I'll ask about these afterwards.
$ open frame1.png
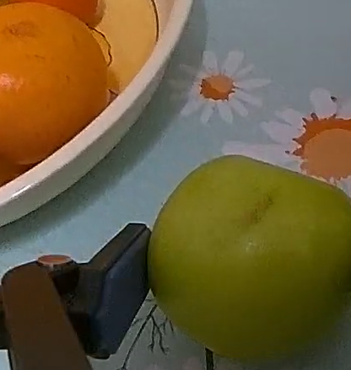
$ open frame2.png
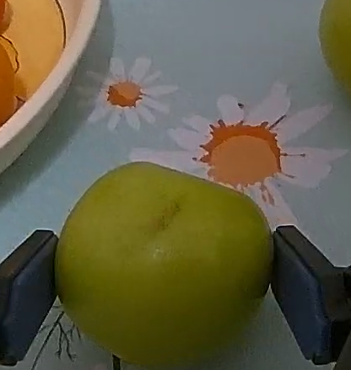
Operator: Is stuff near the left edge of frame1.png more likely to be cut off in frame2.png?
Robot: yes
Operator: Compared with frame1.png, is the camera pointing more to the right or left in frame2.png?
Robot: right
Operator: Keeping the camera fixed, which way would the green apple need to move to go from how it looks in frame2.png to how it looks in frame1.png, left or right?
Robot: right
